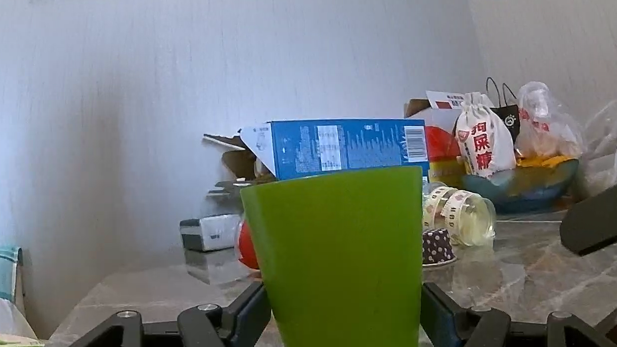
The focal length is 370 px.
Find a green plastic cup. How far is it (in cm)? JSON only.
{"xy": [341, 276], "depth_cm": 11.8}
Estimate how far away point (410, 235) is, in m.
0.13
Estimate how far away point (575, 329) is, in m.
0.08
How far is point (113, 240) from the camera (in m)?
0.69
